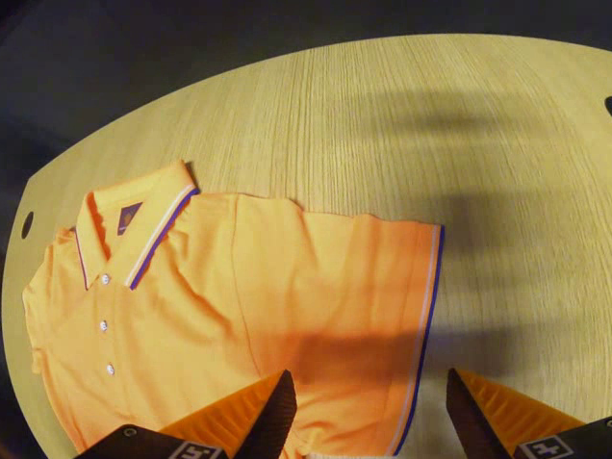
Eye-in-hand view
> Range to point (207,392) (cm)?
16.7 centimetres
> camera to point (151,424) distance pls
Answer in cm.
17.1 centimetres
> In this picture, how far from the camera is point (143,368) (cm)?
19.2 centimetres
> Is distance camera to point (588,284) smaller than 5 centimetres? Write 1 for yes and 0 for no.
0
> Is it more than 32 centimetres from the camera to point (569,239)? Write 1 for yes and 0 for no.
0
